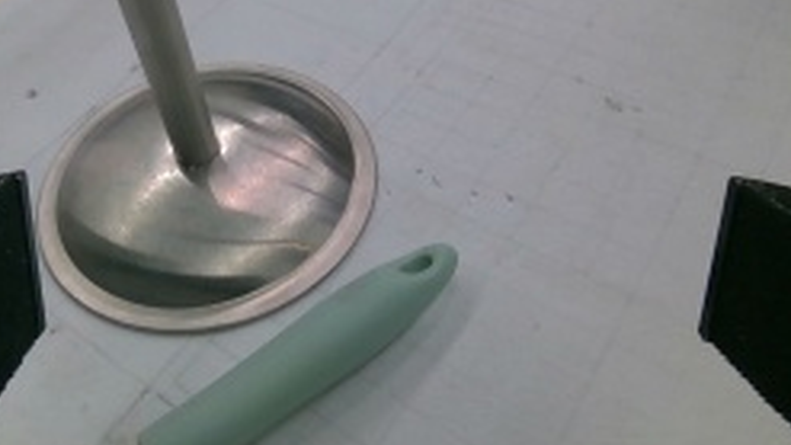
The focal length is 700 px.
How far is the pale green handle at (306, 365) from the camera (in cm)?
21.9
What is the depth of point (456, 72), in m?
0.34
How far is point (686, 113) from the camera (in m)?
0.30
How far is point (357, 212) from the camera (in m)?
0.28
